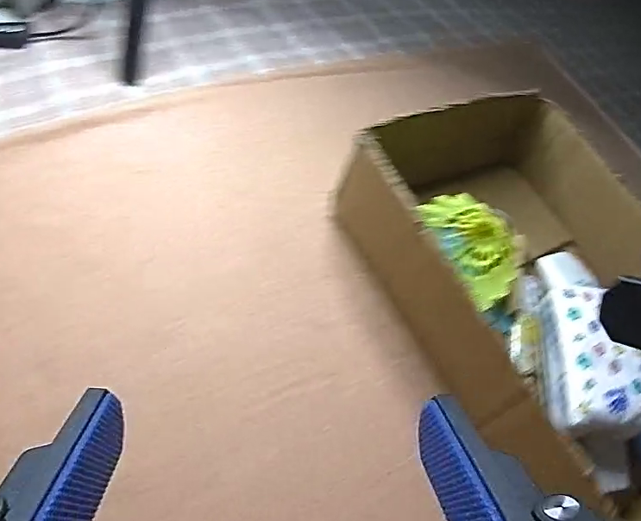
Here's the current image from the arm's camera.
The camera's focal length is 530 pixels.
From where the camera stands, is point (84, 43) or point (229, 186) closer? Point (229, 186).
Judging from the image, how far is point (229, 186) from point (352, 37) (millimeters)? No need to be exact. 219 mm.
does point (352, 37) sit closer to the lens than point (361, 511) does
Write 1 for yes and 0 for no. 0
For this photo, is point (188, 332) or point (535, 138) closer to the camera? Point (188, 332).
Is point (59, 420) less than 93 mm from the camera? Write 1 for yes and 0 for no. 0
